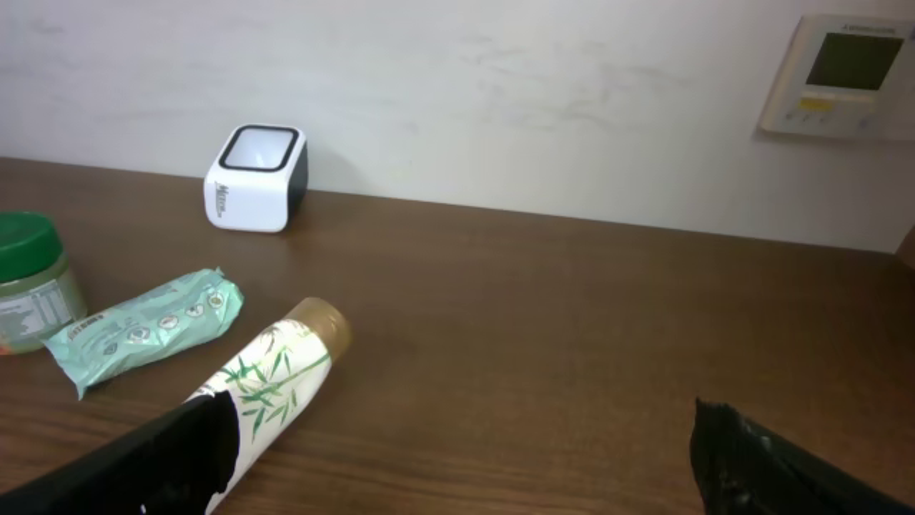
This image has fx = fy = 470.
During a right-to-left gripper sweep in the camera's view, is the green packet near 182,314 reached before or after the gripper's present spot?
Answer: After
Drawing a vertical line through the green packet near 182,314, how many of the green-lidded jar and the green packet near 182,314 lie strictly to its right in the picture: one or none?
Answer: None
From the camera's view, if the gripper moved a little rightward, would the space between it and the green-lidded jar get larger or smaller?
Answer: Larger
